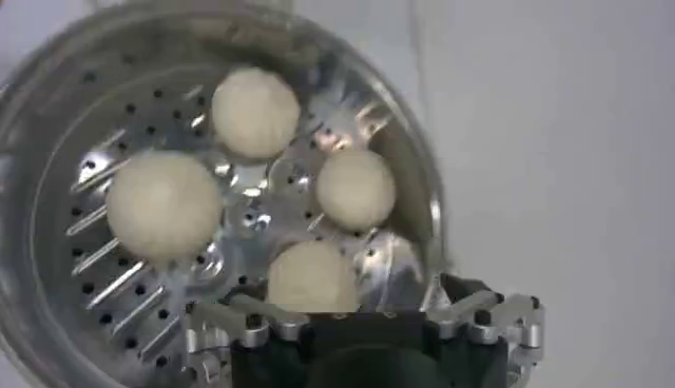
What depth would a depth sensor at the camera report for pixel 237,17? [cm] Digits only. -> 27.1
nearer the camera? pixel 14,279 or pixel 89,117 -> pixel 14,279
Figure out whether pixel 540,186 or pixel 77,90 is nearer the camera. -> pixel 77,90
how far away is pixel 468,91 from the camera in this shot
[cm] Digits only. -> 55.5
